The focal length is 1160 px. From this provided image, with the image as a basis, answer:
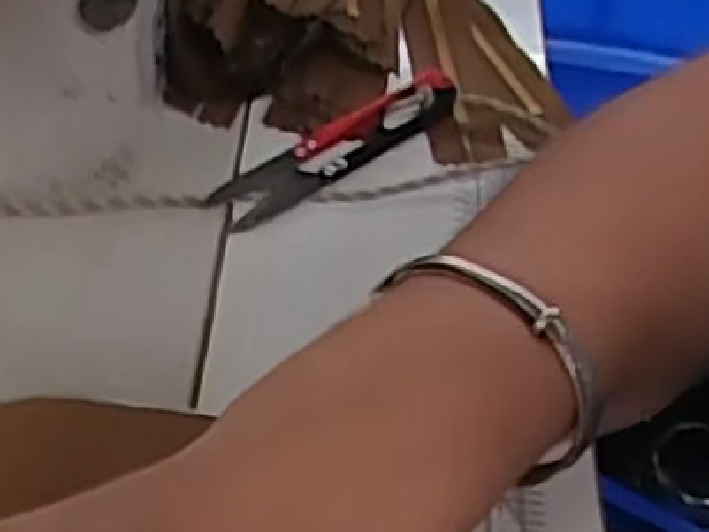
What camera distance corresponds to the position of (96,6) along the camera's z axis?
0.326m

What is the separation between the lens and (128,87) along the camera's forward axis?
0.361m

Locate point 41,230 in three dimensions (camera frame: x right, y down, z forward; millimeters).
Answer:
(-98, -11, 358)

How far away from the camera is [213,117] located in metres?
0.410

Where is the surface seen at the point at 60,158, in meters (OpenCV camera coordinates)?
(-0.092, -0.033, 0.358)

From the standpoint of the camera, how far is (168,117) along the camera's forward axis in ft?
1.323

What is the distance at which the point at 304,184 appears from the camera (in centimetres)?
38.4

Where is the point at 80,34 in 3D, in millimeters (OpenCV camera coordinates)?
(-79, -66, 329)

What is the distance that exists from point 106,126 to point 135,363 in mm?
83

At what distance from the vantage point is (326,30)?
0.412 m

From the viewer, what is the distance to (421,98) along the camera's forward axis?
416mm

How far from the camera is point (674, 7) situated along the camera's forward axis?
902 mm

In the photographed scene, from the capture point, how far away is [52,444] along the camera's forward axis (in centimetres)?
29.7
